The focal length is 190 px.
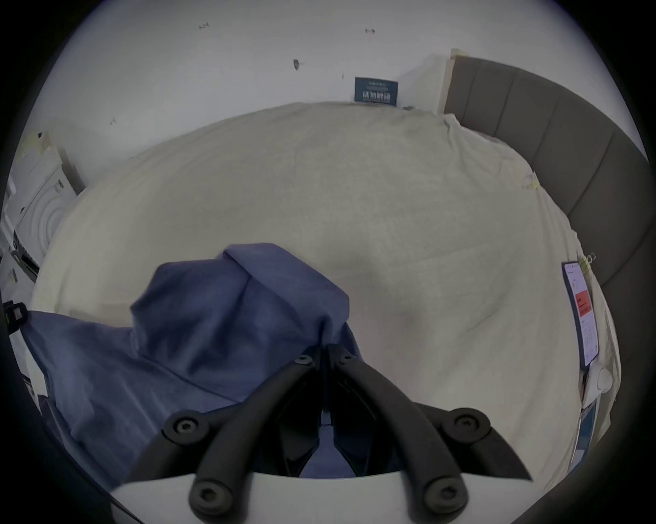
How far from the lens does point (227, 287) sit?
0.464ft

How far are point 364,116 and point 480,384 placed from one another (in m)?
0.58

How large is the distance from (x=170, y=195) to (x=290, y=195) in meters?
0.21

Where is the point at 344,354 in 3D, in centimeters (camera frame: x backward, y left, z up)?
(-9.0, -0.8, -4.6)

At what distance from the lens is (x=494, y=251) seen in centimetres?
15.9

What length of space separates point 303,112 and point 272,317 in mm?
591

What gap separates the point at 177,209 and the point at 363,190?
0.25m

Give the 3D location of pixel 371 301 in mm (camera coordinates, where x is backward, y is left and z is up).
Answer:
(-140, -32, -29)

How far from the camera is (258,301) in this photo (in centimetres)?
14.1

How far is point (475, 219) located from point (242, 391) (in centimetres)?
28.1

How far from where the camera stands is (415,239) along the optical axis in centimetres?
16.9

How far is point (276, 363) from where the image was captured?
4.62 inches

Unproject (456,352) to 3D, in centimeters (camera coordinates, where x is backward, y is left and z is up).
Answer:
(-11.4, -9.6, -6.7)

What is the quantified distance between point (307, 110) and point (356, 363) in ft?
2.20

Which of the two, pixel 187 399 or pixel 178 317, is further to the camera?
pixel 178 317

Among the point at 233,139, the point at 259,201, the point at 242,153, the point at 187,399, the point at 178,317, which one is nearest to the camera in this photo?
the point at 187,399

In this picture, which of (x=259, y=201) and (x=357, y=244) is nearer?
(x=357, y=244)

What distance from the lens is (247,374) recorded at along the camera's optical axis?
11.1 cm

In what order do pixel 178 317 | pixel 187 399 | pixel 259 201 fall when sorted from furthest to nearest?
pixel 259 201 > pixel 178 317 > pixel 187 399

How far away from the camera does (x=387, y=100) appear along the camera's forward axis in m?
0.59

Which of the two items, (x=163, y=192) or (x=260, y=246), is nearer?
(x=260, y=246)

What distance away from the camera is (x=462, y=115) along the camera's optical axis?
1.397 feet

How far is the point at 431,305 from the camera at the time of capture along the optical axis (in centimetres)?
13.5
